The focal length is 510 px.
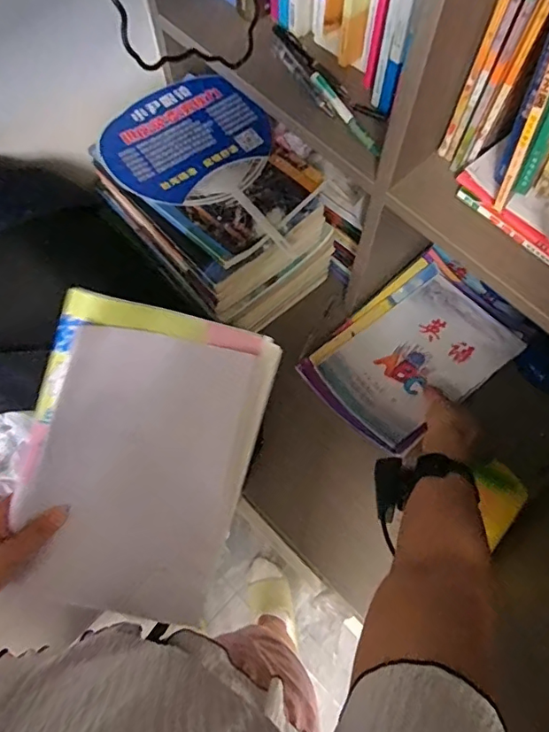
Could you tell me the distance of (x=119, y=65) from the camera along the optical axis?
0.633 metres

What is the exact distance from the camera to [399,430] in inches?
28.25

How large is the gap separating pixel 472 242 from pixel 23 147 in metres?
0.553

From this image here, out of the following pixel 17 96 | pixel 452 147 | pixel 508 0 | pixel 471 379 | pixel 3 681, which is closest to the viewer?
pixel 3 681

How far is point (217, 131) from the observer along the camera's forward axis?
0.690m

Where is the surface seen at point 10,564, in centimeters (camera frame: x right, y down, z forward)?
(-24.4, 18.3, 46.9)

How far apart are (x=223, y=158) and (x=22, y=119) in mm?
240

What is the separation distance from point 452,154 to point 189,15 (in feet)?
1.237

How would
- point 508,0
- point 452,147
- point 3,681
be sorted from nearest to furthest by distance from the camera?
point 3,681
point 508,0
point 452,147

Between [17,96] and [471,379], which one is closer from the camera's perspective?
[17,96]

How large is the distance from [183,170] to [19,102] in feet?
0.638

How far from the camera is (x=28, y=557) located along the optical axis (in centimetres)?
47.5

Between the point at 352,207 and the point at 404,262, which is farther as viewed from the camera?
the point at 404,262

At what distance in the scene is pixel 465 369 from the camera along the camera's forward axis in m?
0.737

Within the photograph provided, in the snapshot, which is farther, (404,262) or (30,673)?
(404,262)

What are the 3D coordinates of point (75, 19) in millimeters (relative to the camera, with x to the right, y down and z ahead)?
(-215, -374, 561)

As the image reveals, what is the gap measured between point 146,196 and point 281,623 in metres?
1.062

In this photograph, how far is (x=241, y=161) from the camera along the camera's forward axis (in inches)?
26.87

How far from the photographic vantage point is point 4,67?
0.546 metres

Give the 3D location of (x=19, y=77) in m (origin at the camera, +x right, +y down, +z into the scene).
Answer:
(-0.278, -0.315, 0.566)

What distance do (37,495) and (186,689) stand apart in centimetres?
25.6

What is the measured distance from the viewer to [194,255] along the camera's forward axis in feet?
2.118

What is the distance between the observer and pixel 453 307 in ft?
2.593
